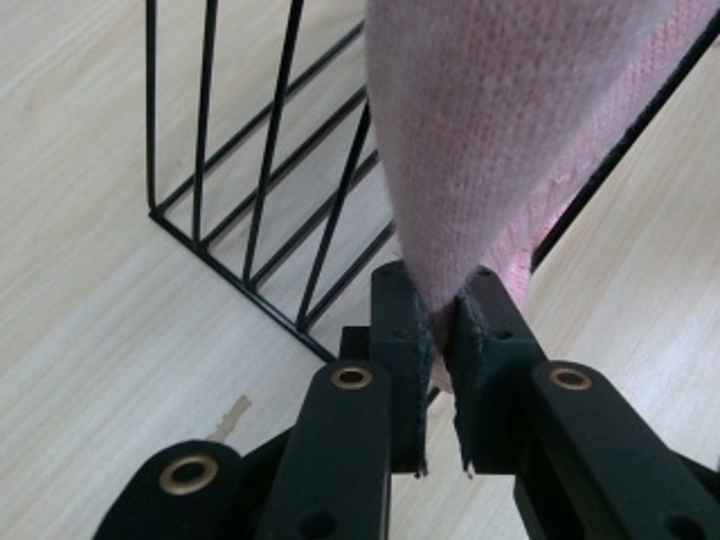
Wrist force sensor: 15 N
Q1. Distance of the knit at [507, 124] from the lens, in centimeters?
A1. 6.7 cm.

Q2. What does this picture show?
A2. A black gripper is pinching a pink knitted cloth beside a black wire rack on a pale wood-grain surface.

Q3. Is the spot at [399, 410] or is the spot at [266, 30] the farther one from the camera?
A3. The spot at [266, 30].

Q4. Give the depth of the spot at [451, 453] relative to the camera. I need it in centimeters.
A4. 20.4 cm.

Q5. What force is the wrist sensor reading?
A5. The wrist force sensor reads 15 N.

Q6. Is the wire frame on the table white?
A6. No, it's black.

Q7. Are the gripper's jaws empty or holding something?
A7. The jaws are closed on a piece of fabric.

